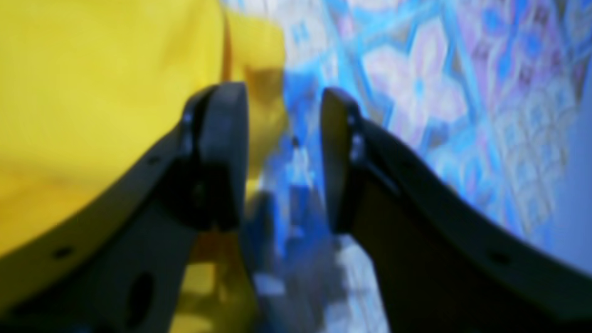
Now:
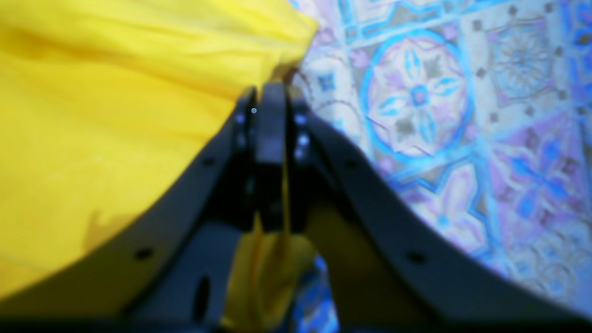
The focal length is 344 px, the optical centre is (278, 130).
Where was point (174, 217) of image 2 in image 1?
on the gripper
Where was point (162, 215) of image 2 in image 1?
on the gripper
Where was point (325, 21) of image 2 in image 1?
out of view
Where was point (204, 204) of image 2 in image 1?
on the gripper
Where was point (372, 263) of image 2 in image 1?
on the gripper
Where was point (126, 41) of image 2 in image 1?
out of view
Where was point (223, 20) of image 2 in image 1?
out of view
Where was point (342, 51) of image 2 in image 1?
out of view
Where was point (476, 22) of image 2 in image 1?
out of view
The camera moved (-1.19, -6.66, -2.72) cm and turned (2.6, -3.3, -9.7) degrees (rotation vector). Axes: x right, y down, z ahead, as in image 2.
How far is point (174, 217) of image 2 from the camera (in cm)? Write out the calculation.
Same point in image 1: it moves with the camera, so can't triangulate
Depth by eye ≈ 6.6 cm
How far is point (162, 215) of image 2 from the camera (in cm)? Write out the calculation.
Same point in image 1: it moves with the camera, so can't triangulate
Depth by eye ≈ 6.7 cm
